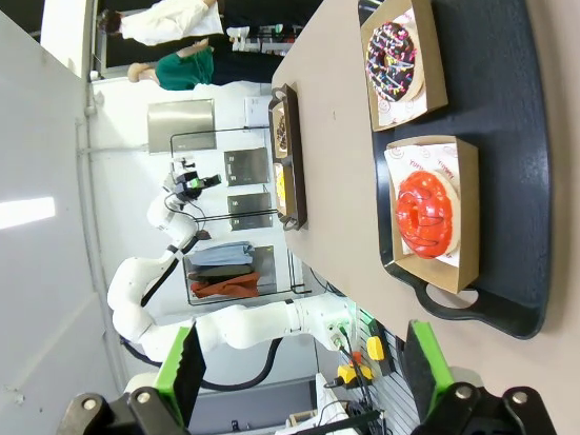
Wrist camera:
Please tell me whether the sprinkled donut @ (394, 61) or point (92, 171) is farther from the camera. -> Point (92, 171) sits farther back.
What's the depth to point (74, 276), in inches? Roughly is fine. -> Its depth is about 136 inches.
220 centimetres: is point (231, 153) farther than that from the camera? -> Yes
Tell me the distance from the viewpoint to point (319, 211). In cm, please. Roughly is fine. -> Somewhere near 86 centimetres.
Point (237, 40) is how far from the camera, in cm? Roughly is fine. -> That's 305 centimetres.
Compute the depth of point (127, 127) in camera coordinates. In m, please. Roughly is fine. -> It's about 4.27 metres away.
